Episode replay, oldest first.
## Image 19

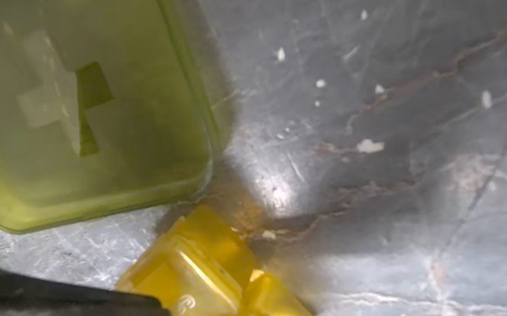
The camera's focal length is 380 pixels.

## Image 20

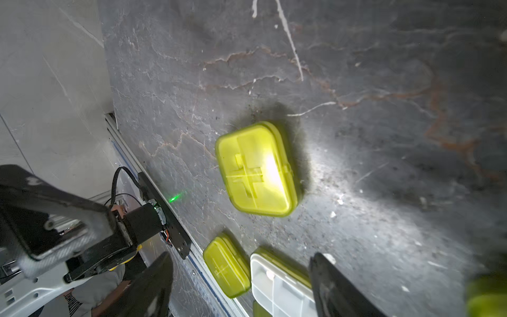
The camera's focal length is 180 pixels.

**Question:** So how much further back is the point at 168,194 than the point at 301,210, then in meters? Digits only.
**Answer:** 0.197

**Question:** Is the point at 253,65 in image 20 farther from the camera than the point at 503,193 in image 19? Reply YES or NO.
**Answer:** YES

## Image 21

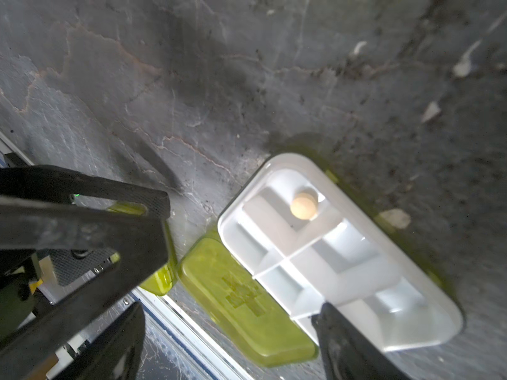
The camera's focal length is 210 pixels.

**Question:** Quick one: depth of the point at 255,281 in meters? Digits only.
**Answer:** 0.143

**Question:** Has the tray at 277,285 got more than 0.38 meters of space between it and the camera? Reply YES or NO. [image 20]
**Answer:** NO

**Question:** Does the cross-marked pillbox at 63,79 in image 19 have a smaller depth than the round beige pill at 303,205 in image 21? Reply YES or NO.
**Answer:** NO

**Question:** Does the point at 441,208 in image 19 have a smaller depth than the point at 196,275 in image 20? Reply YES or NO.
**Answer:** YES

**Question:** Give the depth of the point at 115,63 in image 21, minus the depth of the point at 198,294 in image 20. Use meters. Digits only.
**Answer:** -0.266

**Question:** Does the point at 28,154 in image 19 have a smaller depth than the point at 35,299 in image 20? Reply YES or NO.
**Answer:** YES

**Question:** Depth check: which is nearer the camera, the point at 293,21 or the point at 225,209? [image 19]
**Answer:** point at 293,21

